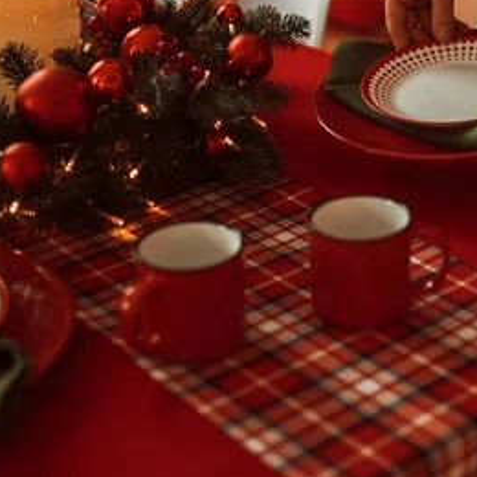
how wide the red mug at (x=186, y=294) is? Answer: Approximately 0.09 m.
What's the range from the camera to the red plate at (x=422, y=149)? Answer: Approximately 1.81 m.
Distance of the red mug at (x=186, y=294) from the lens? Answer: Approximately 1.50 m.
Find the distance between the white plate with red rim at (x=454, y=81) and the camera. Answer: Approximately 1.92 m.
